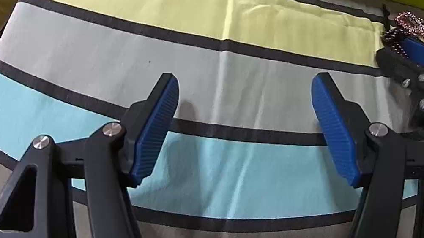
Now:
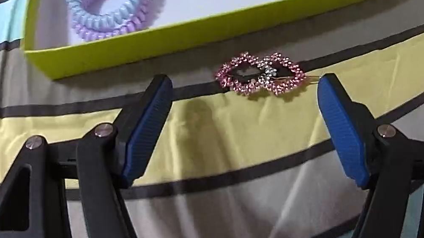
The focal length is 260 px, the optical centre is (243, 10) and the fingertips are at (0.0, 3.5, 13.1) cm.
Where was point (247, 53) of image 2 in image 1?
[410, 12]
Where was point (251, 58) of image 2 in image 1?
[411, 16]
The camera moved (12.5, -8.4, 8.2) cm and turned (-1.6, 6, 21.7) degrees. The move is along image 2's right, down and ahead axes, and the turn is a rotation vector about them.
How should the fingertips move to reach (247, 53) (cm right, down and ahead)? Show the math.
Same point in image 1: (410, 12)
Lens distortion: too large to triangulate
Estimated depth ≈ 14.9 cm
Right of the camera = (x - centre x) · depth / focal length = (247 - 243) · 14.9 / 260 = 0.2 cm
Down from the camera = (y - centre y) · depth / focal length = (53 - 10) · 14.9 / 260 = 2.5 cm
Offset = (right, down, depth) - fingertips = (0.2, 2.5, 14.9) - (0.0, 3.5, 13.1) = (0.2, -1.0, 1.8) cm
Would closing now pinch that exact spot? no
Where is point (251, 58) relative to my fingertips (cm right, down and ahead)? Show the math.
Same point in image 1: (411, 16)
Lens distortion: too large to triangulate
Estimated depth ≈ 14.6 cm
Right of the camera = (x - centre x) · depth / focal length = (251 - 243) · 14.6 / 260 = 0.4 cm
Down from the camera = (y - centre y) · depth / focal length = (58 - 10) · 14.6 / 260 = 2.7 cm
Offset = (right, down, depth) - fingertips = (0.4, 2.7, 14.6) - (0.0, 3.5, 13.1) = (0.4, -0.8, 1.5) cm
Would closing now pinch that exact spot? no
